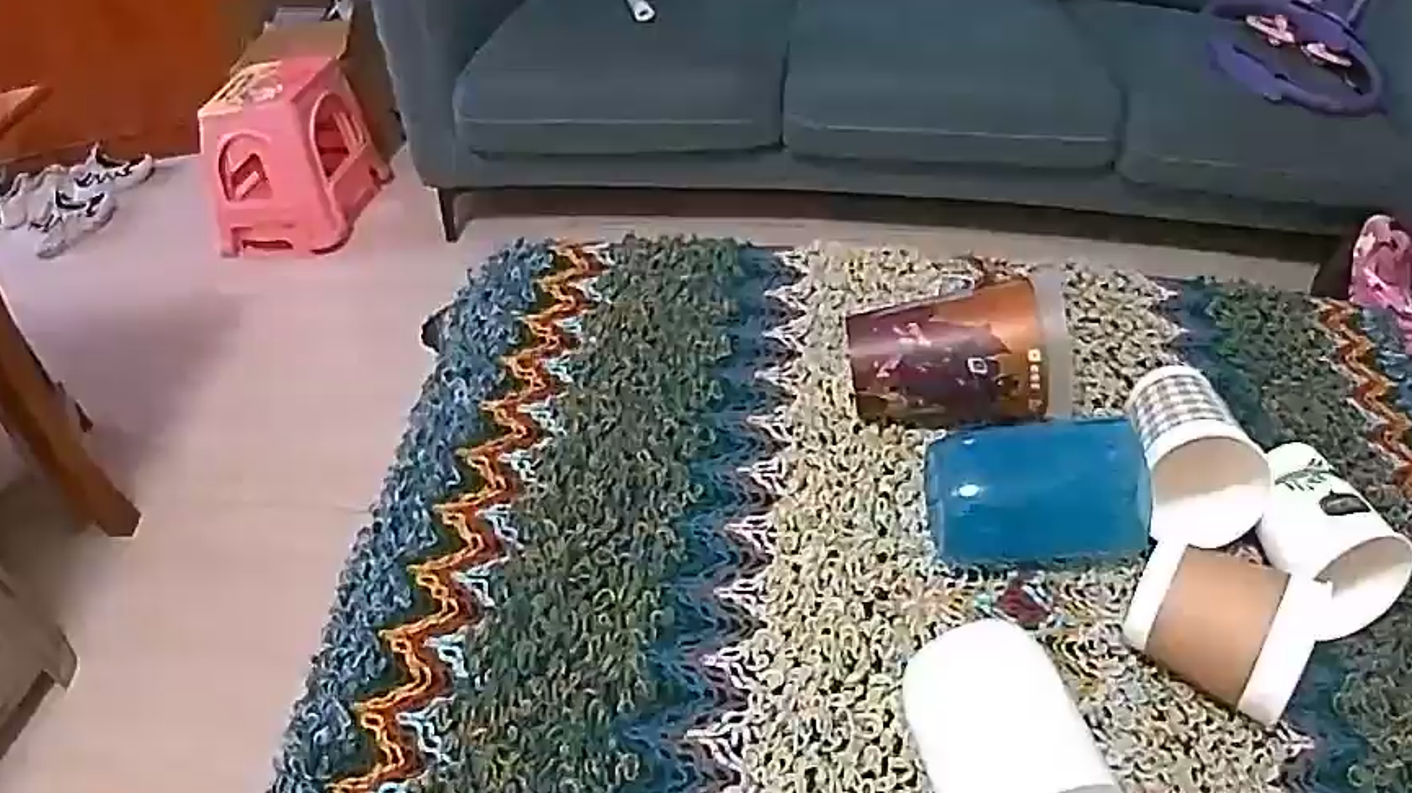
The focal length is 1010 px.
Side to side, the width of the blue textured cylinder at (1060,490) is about 6.6 cm.
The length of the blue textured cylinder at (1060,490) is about 10.4 cm.
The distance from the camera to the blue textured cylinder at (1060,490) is 44.8 cm.
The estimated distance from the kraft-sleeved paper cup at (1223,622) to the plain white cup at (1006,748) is 11.8 cm.
